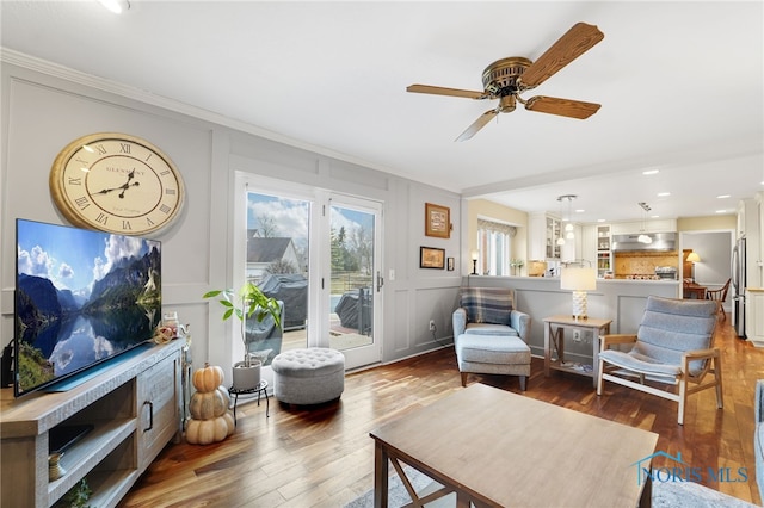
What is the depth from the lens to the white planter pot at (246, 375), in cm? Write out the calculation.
Opposite edges: (243, 361), (243, 391)
Real size across the line of sight ≈ 23.6 cm
Size in the image = 391 - 361 = 30 px
Focal length ≈ 330 px
Distance = focal length × real size / size in the image = 330 × 23.6 / 30 = 259.6 cm
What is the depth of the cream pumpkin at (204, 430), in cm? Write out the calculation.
Opposite edges: (185, 433), (229, 429)
Real size across the line of sight ≈ 30.1 cm
Size in the image = √((229 - 185)² + (433 - 429)²) = 44 px
Distance = focal length × real size / size in the image = 330 × 30.1 / 44 = 225.8 cm
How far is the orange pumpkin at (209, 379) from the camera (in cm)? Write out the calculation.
Opposite edges: (192, 378), (224, 378)
Real size across the line of sight ≈ 21.8 cm
Size in the image = 224 - 192 = 32 px
Distance = focal length × real size / size in the image = 330 × 21.8 / 32 = 224.8 cm
